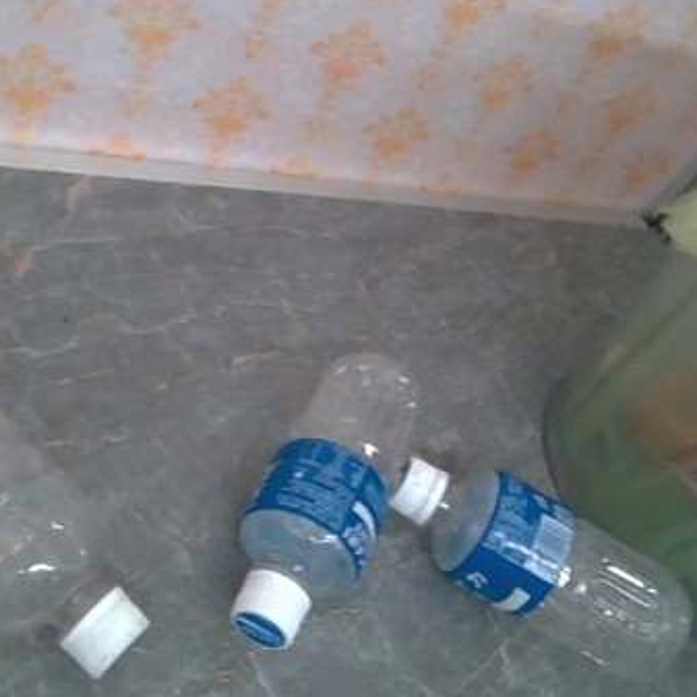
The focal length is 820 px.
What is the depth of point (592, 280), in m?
0.691
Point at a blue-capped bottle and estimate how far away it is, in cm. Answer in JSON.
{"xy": [315, 520], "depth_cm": 36.7}
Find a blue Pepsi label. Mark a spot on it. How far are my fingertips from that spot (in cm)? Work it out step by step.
Where the fingertips would meet: at (312, 576), depth ≈ 9.4 cm
Blue Pepsi label: at (516, 561), depth ≈ 40.2 cm
Forward = object depth − fingertip depth = 40.2 − 9.4 = 30.8 cm
Right of the fingertips ≈ 10.5 cm
Down from the fingertips ≈ 10.8 cm
Total distance = √(forward² + right² + down²) = √(30.8² + 10.5² + 10.8²) = 34.3 cm
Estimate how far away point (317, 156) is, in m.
0.655
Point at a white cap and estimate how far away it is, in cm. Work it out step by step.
Position in the image: (112, 625)
Opposite edges: (87, 613), (123, 650)
Span in pixels = √((123 − 87)² + (650 − 613)²) = 52 px
Physical span ≈ 2.0 cm
Depth = focal length × physical span ÷ span in pixels = 820 × 2.0 ÷ 52 = 31.5 cm
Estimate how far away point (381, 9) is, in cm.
56.4
